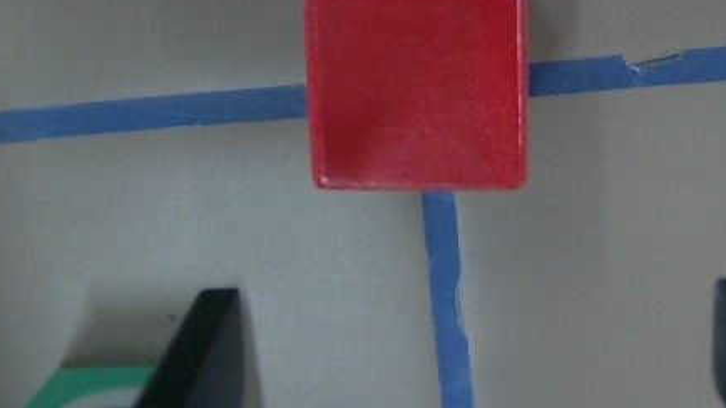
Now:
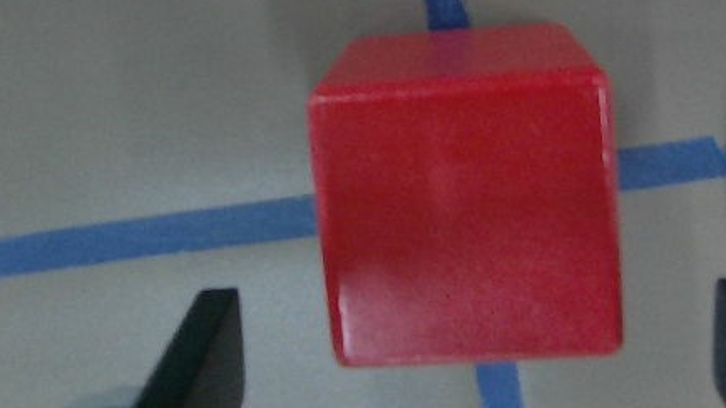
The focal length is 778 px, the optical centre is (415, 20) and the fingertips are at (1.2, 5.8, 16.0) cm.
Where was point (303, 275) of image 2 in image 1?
[292, 149]
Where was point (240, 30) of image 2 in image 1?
out of view
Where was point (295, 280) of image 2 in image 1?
[285, 153]
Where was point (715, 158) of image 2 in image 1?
[622, 72]
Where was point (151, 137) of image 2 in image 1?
[179, 32]
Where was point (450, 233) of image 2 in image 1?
[403, 91]
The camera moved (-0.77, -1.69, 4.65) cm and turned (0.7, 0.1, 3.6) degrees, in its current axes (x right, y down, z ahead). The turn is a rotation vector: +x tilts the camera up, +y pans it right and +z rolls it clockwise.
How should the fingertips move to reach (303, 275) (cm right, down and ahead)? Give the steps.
Same point in image 1: (292, 149)
Lens distortion: small
Without the rotation = (292, 149) rotated by (-0.7, -0.1, -3.6) degrees = (299, 166)
Shift in y = 166 - 275 = -109 px
Pixels from centre = 166 - 20 = 146 px
Depth = (focal length * move down - pixels from centre * move ahead) / shift = (778 * (-1.69) - 146 * 4.65) / (-109) = (-1314.82 - 678.9) / (-109) = -1993.72 / (-109) = 18.3 cm
Right of the camera = (x - centre x) * depth / focal length = (303 - 415) * 18.3 / 778 = -2.6 cm
Down from the camera = (y - centre y) * depth / focal length = (275 - 20) * 18.3 / 778 = 6.0 cm
From the fingertips = (right, down, depth) - fingertips = (-2.6, 6.0, 18.3) - (1.2, 5.8, 16.0) = (-3.8, 0.2, 2.3) cm
Is that point where the fingertips would close? no
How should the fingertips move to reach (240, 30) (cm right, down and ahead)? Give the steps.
Same point in image 1: out of view, so can't triangulate
Depth ~ 17.5 cm
Right of the camera = (x - centre x) * depth / focal length = (240 - 415) * 17.5 / 778 = -3.9 cm
Down from the camera = (y - centre y) * depth / focal length = (30 - 20) * 17.5 / 778 = 0.2 cm
From the fingertips = (right, down, depth) - fingertips = (-3.9, 0.2, 17.5) - (1.2, 5.8, 16.0) = (-5.1, -5.6, 1.5) cm
Is that point where the fingertips would close? no
